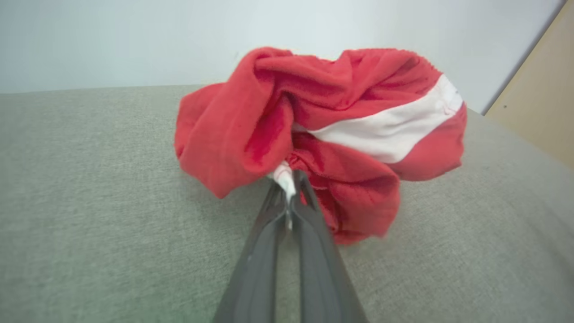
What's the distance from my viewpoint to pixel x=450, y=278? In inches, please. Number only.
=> 5.4
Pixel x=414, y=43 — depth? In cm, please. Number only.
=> 60.1
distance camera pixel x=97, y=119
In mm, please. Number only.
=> 188
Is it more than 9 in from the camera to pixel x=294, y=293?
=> no
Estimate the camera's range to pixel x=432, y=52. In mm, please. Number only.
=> 649
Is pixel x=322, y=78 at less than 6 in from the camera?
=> yes
